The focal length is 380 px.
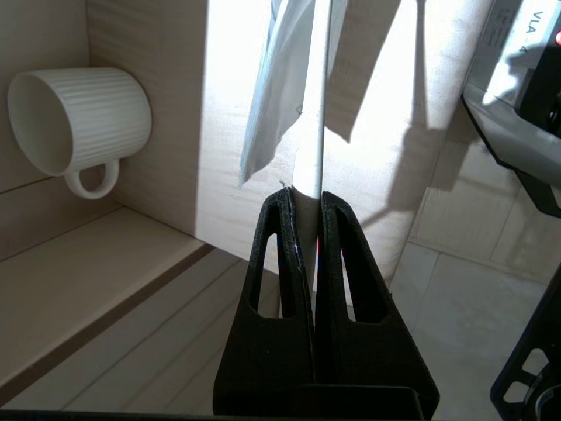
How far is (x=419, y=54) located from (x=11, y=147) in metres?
0.366

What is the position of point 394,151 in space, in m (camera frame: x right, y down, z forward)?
(0.087, -0.046, 0.297)

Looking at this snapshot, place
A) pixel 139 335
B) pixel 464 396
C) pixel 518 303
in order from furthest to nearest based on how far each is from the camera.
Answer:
pixel 464 396 → pixel 518 303 → pixel 139 335

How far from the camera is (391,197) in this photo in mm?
310

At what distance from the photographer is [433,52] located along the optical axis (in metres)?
0.263

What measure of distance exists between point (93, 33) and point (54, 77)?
9.6 centimetres

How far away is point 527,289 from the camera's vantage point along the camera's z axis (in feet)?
2.937

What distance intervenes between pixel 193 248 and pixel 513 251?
0.792 meters

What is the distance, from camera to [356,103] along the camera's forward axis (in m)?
0.298

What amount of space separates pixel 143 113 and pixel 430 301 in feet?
2.905

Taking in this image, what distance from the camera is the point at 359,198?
0.319m

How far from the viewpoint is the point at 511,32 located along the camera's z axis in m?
0.645

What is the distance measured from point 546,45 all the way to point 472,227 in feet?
1.303

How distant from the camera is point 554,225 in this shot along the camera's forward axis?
82.1 centimetres

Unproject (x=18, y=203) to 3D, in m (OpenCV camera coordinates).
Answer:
(-0.262, -0.007, 0.372)

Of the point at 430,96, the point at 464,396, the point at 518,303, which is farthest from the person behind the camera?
the point at 464,396

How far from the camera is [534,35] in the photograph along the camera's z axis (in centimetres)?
63.5

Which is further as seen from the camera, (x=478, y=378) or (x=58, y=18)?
(x=478, y=378)

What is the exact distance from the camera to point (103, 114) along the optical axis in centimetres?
33.1

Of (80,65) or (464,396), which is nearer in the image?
(80,65)

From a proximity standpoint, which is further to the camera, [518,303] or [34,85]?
[518,303]

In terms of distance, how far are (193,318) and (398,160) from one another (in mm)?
249

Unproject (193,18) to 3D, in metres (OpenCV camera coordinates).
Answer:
(-0.075, -0.166, 0.328)
